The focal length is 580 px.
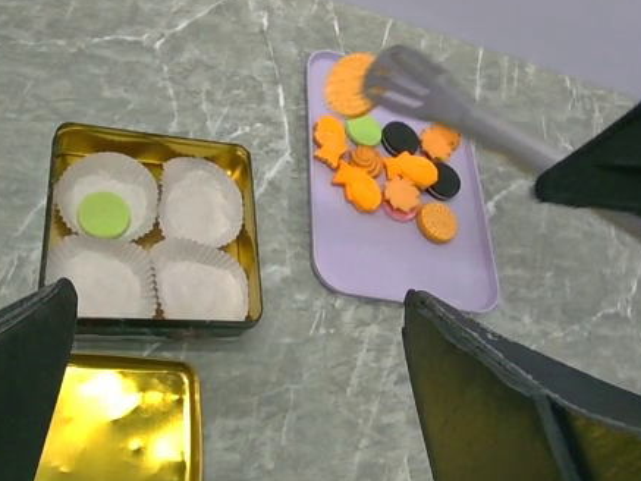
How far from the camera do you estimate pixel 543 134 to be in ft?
2.687

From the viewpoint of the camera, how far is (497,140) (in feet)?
1.160

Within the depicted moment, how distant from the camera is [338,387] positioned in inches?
20.57

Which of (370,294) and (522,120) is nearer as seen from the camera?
(370,294)

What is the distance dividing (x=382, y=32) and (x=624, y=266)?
0.433 metres

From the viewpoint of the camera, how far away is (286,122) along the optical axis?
626 mm

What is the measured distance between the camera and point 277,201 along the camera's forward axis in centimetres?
57.8

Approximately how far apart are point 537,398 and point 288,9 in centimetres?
69.5

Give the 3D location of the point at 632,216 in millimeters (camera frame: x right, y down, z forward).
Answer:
(161, -13, 313)

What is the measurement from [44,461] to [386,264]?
36.2 cm

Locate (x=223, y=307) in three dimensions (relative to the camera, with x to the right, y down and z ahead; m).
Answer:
(-0.084, 0.058, 0.493)

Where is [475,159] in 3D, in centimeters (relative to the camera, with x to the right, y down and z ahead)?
(19.2, -10.2, 73.6)

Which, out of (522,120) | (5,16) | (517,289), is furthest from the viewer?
(522,120)

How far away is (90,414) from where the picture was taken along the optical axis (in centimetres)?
41.9

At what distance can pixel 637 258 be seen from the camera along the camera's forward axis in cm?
79.2

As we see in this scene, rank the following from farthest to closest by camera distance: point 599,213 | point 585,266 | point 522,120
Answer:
point 522,120 → point 585,266 → point 599,213

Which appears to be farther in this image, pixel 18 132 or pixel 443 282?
pixel 443 282

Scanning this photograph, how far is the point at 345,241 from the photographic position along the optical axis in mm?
591

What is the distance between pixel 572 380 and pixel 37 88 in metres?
0.543

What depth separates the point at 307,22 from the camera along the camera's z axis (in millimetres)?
707

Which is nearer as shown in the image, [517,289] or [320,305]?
[320,305]

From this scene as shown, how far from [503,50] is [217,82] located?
0.468m

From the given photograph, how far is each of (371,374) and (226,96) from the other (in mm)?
322
